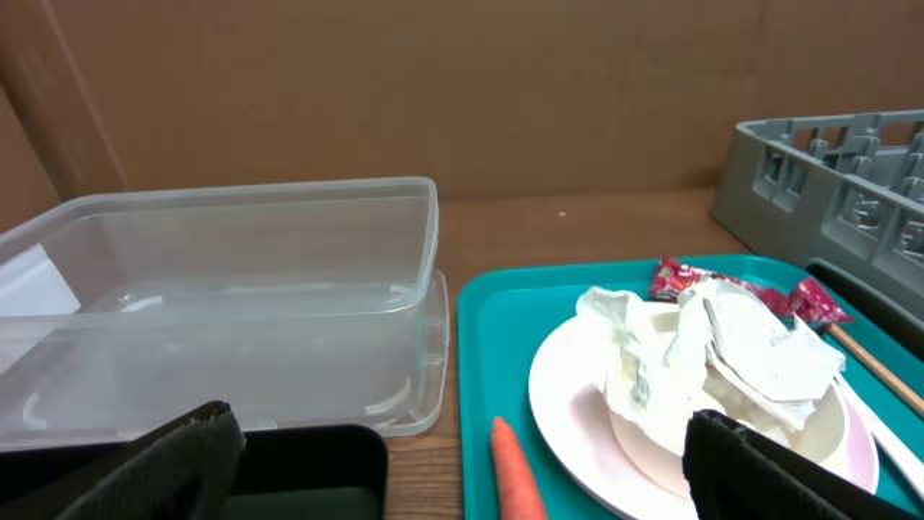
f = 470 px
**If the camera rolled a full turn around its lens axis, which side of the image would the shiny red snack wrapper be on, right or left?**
right

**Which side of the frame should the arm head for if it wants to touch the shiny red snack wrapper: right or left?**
right

